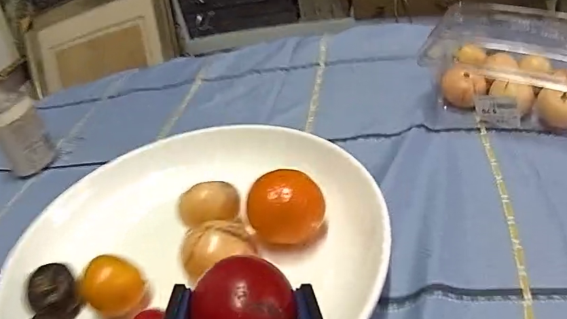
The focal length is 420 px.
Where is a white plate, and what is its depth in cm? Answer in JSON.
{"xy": [120, 211], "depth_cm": 32.4}
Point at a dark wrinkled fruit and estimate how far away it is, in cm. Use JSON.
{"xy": [52, 288], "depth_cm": 24.4}
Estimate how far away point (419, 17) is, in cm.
107.1
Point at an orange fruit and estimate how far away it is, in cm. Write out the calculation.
Position in the image: (286, 205)
Endpoints: (246, 207), (325, 207)
Span in the image = 325 − 246 = 79 px
Physical span ≈ 4.6 cm
Distance = focal length × physical span / span in the image = 420 × 4.6 / 79 = 24.5 cm
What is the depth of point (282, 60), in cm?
50.3
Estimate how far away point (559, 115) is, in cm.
26.4
